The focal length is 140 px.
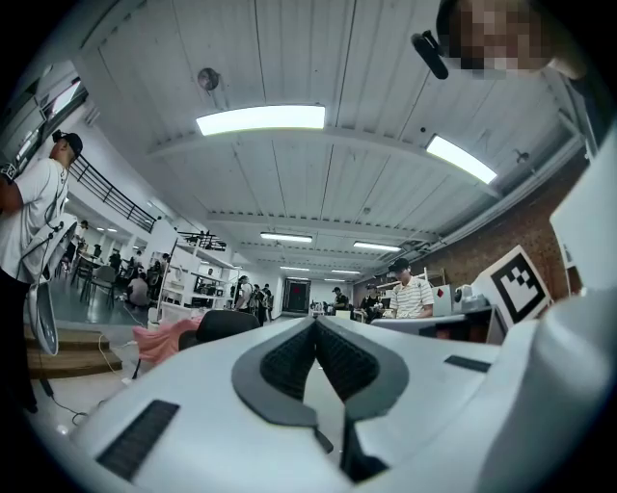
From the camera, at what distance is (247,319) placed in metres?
0.729

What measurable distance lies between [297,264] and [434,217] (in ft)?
12.667

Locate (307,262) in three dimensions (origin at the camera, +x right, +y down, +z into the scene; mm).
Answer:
(-98, 592, 4556)

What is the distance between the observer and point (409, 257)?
394.3 centimetres

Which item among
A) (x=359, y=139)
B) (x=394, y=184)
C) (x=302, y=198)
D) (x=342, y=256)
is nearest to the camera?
(x=359, y=139)

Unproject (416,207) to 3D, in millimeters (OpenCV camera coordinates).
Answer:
(2019, -688, 2347)

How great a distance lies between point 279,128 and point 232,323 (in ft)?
5.519

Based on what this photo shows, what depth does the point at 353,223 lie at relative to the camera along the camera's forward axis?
308.6 centimetres

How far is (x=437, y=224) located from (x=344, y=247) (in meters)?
2.488

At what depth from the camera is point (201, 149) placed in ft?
5.049

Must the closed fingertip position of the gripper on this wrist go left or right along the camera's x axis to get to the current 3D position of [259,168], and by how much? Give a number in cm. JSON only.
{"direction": "left", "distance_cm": 73.9}

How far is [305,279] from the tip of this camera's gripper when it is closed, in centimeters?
498.0

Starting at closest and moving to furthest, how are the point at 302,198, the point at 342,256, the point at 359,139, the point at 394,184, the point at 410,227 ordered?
the point at 359,139 → the point at 394,184 → the point at 302,198 → the point at 410,227 → the point at 342,256

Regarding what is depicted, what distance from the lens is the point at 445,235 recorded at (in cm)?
302.5

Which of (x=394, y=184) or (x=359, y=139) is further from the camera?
(x=394, y=184)

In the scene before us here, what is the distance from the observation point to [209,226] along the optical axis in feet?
10.629

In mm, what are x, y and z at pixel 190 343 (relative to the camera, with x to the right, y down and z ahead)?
(-611, 510, 528)

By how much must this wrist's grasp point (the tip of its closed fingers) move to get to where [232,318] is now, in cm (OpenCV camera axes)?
(-43.7, 36.2, 58.9)

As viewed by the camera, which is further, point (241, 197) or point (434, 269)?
point (434, 269)

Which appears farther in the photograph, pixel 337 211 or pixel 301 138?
pixel 337 211

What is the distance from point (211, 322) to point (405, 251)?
4375 mm

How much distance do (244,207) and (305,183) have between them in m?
1.483

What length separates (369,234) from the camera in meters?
3.024

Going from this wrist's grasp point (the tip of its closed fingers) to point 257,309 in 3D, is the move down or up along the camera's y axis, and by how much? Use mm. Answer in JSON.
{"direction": "down", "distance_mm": 1393}

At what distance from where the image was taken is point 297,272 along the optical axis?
15.333ft

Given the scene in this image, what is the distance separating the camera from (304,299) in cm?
471.5

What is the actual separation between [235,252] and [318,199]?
3330 millimetres
